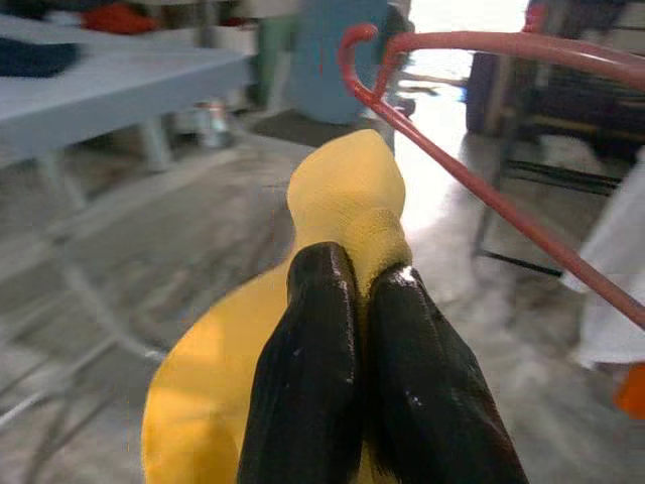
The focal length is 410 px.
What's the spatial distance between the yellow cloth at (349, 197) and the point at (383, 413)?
55 mm
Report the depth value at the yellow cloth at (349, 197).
102 mm
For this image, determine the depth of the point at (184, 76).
546 mm
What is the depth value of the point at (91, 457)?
808 mm
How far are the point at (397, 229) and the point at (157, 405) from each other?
75 mm
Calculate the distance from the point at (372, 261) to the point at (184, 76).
551 mm
